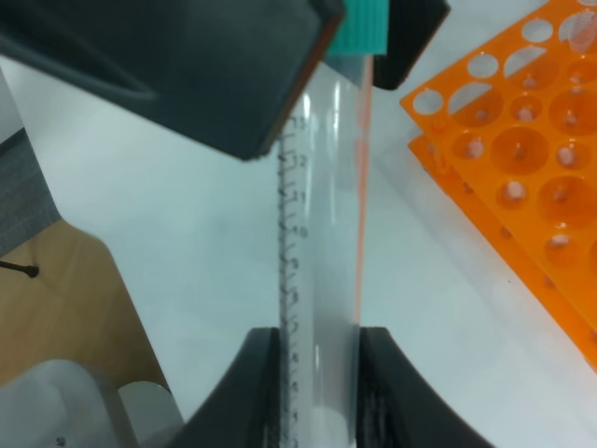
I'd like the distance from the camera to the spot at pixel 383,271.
Roughly 35.3 centimetres from the viewpoint.
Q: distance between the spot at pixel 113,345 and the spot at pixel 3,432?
roughly 73.3 centimetres
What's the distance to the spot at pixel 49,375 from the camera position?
Looks like 64.0 centimetres.
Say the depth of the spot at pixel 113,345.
Roughly 130.8 centimetres from the viewpoint.
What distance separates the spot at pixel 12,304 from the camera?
Roughly 142.4 centimetres.
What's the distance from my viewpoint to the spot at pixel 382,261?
The spot at pixel 382,261 sits about 35.6 centimetres away.
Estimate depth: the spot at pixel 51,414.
About 59.8 centimetres from the camera.
